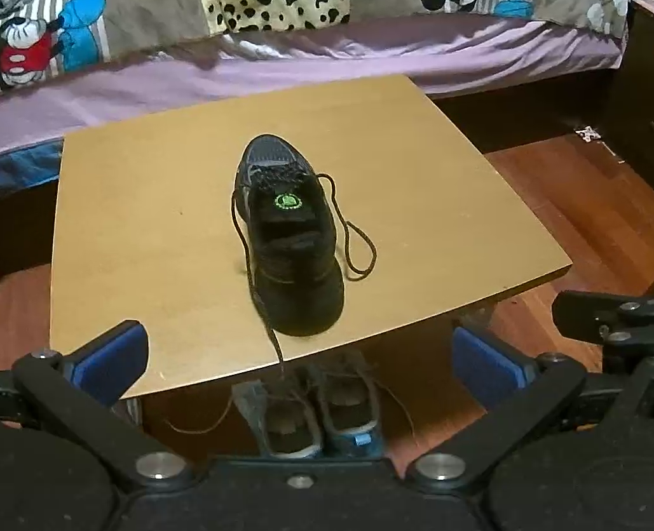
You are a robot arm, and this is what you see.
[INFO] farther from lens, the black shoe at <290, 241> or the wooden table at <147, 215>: The wooden table
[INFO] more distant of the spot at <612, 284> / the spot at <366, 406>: The spot at <612, 284>
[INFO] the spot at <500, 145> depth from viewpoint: 48.4 in
